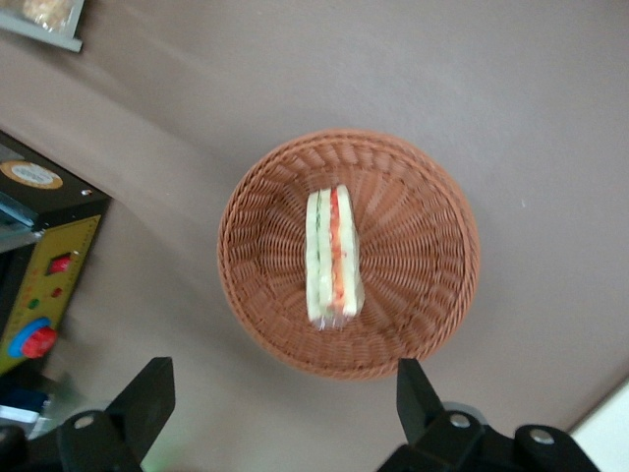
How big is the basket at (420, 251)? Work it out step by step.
Actual span ≈ 28.9 cm
Opposite edges: (218, 254), (479, 254)
Span in the image = 479 − 218 = 261 px
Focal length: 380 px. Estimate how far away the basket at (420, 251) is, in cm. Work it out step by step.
Distance from the camera = focal length × actual span ÷ span in the image = 380 × 28.9 ÷ 261 = 42.1 cm
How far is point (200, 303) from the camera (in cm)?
52.4
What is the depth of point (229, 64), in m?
0.439
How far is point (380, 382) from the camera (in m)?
0.516
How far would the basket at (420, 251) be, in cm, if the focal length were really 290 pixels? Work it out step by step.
Distance from the camera = focal length × actual span ÷ span in the image = 290 × 28.9 ÷ 261 = 32.1 cm
